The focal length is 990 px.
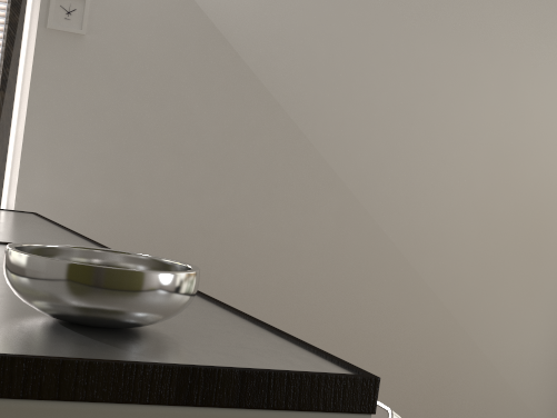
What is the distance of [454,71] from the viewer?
5459 mm

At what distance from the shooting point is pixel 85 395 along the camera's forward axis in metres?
1.24

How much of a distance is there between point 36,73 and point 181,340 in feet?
10.9

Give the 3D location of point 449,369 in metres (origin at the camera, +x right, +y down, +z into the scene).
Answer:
(0.96, 0.90, 5.60)

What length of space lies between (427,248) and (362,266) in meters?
0.41

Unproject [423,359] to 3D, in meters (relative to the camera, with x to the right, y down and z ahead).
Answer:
(0.80, 0.84, 5.52)

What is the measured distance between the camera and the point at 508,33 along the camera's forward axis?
558 cm

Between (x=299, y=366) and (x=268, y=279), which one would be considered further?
(x=268, y=279)

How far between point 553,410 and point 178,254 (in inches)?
99.8

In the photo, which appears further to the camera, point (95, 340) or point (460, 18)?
point (460, 18)

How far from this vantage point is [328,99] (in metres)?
5.17

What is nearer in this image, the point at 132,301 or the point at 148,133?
the point at 132,301

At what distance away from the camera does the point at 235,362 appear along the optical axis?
139cm

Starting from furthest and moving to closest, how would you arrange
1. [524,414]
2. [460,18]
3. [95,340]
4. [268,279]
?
[524,414] → [460,18] → [268,279] → [95,340]

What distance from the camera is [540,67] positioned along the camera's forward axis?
5682 millimetres

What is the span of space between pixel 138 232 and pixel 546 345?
2573 mm

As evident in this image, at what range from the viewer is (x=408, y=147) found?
5382 millimetres

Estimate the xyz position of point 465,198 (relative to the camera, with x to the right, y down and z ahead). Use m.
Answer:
(1.04, -0.06, 5.55)

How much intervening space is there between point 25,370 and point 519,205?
480 cm

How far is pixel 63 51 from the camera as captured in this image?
181 inches

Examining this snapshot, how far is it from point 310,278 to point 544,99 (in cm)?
175

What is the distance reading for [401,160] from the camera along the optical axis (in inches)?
211

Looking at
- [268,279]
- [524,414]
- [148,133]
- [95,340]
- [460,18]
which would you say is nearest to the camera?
[95,340]
